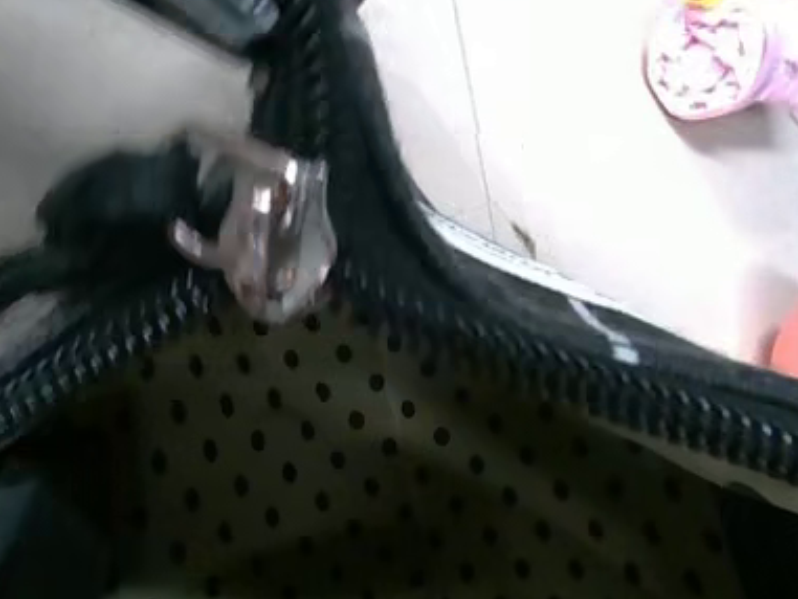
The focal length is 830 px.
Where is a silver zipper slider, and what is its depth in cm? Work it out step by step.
Position in the image: (275, 248)
Edges: (238, 299), (270, 148)
Apparent span = sqrt((270 - 238)^2 + (299 - 148)^2) = 154 px
Actual span: about 1.1 cm
Distance = focal length * actual span / apparent span = 830 * 1.1 / 154 = 5.9 cm
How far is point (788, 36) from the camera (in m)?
0.337
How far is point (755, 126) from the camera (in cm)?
41.4
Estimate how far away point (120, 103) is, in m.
0.189
